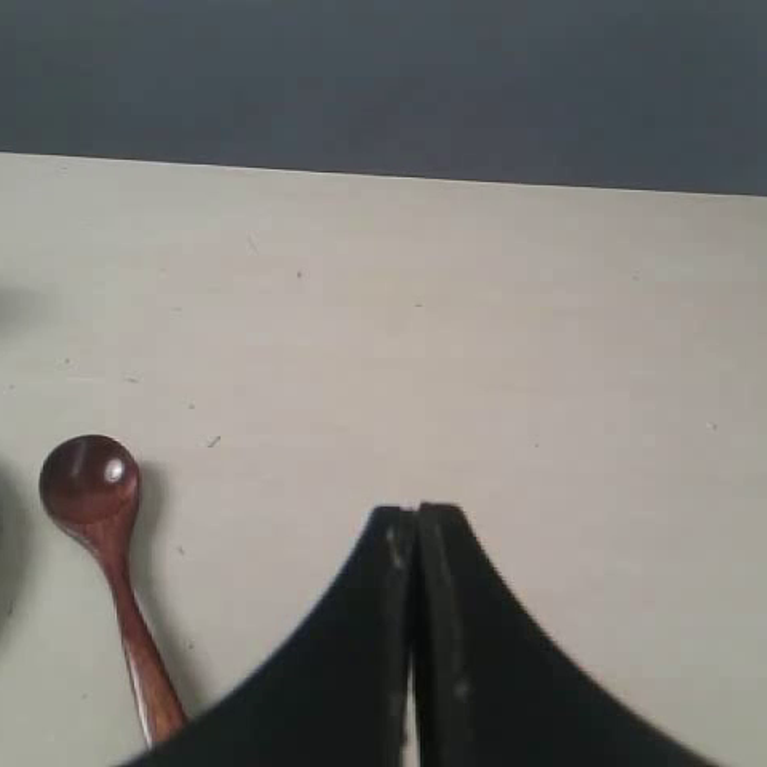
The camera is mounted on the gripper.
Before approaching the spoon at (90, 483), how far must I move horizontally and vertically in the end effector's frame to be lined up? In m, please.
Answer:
left 0.141 m, then down 0.102 m
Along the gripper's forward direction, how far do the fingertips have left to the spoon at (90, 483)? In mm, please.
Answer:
about 202 mm
